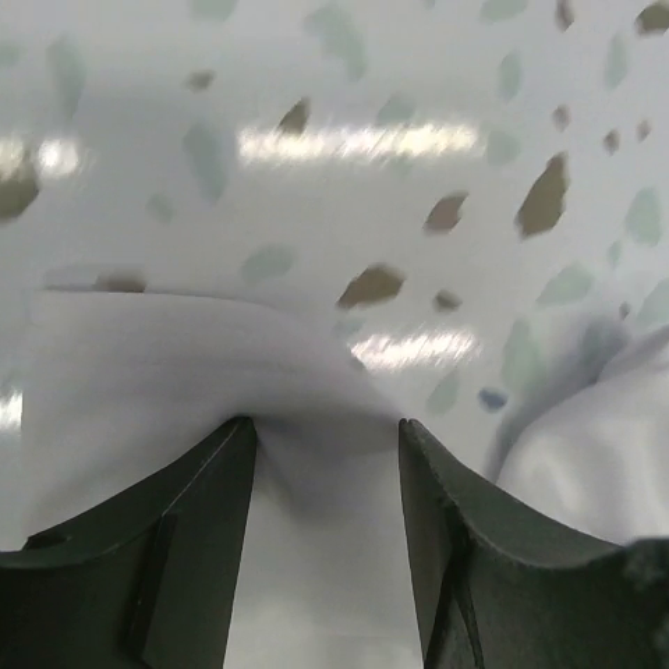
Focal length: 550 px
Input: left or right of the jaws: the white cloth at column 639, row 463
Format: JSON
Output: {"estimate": "right"}
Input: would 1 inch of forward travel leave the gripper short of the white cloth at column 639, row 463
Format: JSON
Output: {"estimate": false}
